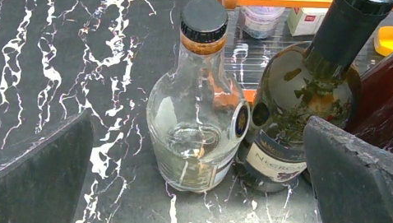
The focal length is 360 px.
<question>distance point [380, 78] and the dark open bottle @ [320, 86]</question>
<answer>Best guess: 61 mm.</answer>
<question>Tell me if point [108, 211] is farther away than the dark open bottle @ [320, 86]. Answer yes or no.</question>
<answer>Yes</answer>
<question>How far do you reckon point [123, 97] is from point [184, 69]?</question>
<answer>Estimated: 238 mm.</answer>
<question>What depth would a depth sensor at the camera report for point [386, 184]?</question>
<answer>86 mm.</answer>
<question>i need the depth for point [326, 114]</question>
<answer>Point [326, 114] sits about 250 mm away.</answer>
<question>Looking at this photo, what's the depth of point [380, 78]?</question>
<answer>That's 262 mm.</answer>
